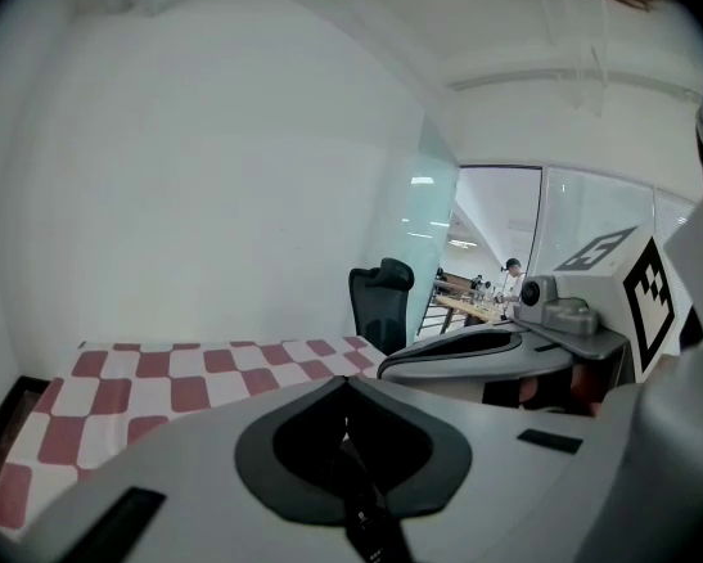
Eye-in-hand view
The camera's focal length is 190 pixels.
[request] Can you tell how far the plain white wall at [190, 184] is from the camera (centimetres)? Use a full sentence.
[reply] Along the camera's viewing axis, the plain white wall at [190, 184] is 62.9 cm out.
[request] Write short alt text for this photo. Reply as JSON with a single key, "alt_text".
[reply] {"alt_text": "Wide-angle view over a grey gripper towards a checked tablecloth, a black chair and a room with a person in the background."}
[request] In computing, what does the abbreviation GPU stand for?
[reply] Graphics processing unit
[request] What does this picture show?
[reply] It shows a fisheye view from a gripper-mounted camera in a white-walled room, with a red and white checked table, a black office chair, another grey device with a black and white marker, and a person in the room beyond.
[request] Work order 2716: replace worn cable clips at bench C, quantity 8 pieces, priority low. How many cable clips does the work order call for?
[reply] The work order calls for 8 pieces.
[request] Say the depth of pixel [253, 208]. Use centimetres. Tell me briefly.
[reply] The image puts pixel [253, 208] at a depth of 83.3 cm.
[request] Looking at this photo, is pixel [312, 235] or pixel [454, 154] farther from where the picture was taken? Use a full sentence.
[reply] Ranking pixel [312, 235] and pixel [454, 154] by depth, the farther comes out as pixel [454, 154].
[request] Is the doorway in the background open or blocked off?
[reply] The doorway is open, and you can see through it into the room beyond.
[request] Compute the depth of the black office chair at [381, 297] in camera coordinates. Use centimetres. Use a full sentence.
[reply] In camera coordinates, the black office chair at [381, 297] has a depth of 107.8 cm.
